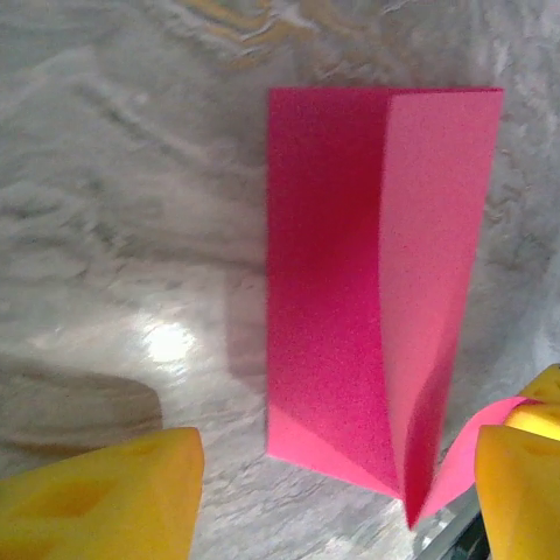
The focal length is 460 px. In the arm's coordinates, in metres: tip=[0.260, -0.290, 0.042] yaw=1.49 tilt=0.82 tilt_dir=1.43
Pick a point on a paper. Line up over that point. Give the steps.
Paper: at (378, 172)
Spot straight below the gripper: (250, 388)
Offset right in the image ≈ 0.019 m
Offset up in the image ≈ 0.053 m
Image right, in the arm's axes = (cos(yaw), sin(yaw)) = (cos(1.49), sin(1.49)) = (0.081, 0.997)
Image up, in the arm's axes = (-sin(yaw), cos(yaw)) = (-0.997, 0.081)
Move = offset right · image right + offset up · image up = 0.019 · (0.081, 0.997) + 0.053 · (-0.997, 0.081) = (-0.051, 0.023) m
New position = tip + move = (0.260, -0.290) + (-0.051, 0.023) = (0.209, -0.267) m
Distance to move = √((-0.051)² + 0.023²) = 0.056 m
Lined up already (within 0.02 m)? 0.056 ≥ 0.02, so no
